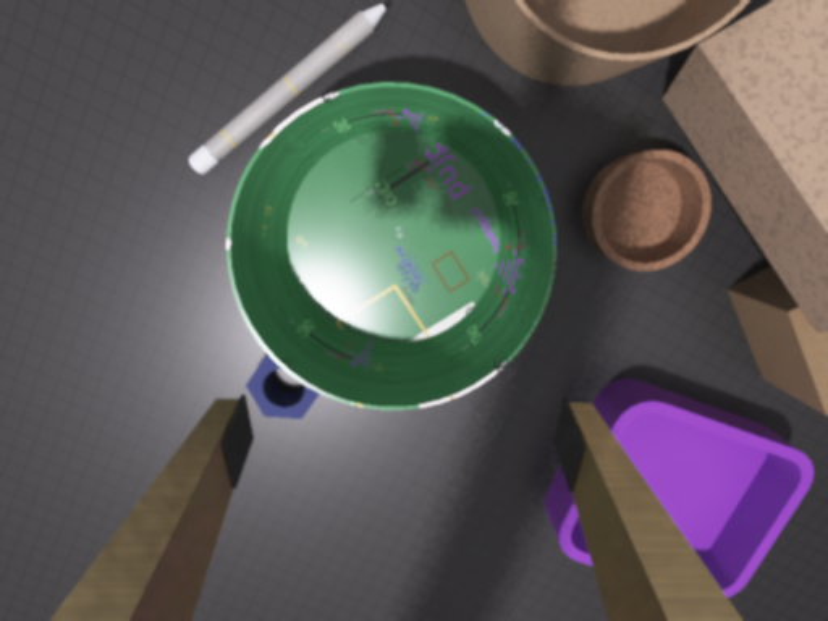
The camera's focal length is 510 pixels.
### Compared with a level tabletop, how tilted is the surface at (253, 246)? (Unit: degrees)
77

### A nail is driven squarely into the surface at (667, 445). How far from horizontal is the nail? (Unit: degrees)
90

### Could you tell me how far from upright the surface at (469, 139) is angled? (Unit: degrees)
17

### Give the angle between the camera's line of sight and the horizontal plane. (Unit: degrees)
74

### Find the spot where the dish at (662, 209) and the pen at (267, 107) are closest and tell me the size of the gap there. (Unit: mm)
118

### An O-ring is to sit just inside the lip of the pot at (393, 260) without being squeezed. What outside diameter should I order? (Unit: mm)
124

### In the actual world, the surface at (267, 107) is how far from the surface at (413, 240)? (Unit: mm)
86

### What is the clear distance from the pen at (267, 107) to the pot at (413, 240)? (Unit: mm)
24

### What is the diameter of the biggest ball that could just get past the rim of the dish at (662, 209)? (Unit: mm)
46

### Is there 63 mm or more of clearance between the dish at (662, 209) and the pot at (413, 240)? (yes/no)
no

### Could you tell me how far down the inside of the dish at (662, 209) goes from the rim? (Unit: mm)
16

